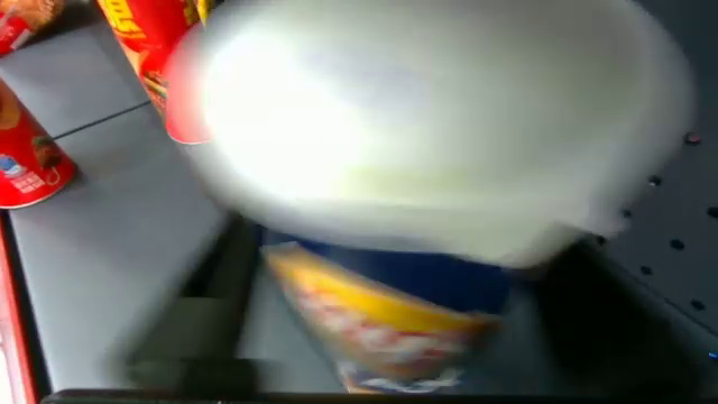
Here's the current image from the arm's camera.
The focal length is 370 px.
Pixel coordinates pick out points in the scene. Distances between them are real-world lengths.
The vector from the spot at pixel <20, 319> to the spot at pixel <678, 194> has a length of 396 millimeters.
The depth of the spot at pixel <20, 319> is 245 millimeters.
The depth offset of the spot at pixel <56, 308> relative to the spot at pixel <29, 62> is -217 millimeters.
